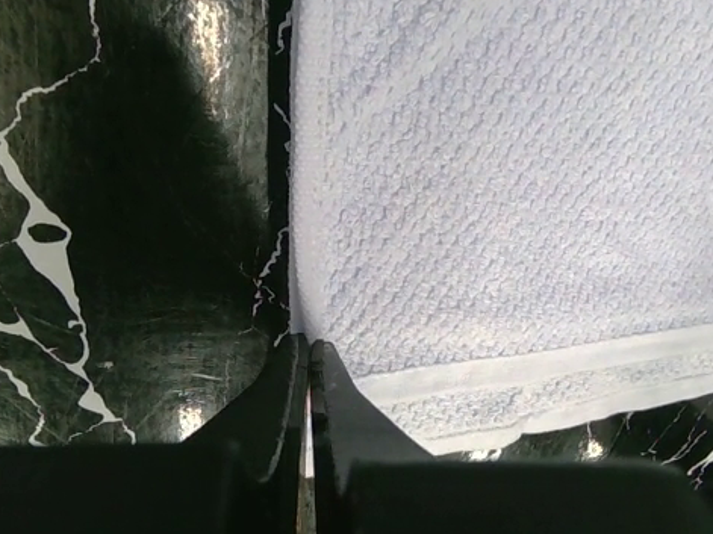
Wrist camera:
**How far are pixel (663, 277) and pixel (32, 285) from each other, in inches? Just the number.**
7.3

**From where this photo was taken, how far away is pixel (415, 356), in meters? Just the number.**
0.169

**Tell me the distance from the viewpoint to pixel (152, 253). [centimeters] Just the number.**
13.3

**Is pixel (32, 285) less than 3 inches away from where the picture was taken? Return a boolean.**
false

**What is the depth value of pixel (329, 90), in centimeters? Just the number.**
12.8

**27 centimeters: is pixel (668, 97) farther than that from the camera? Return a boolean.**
false

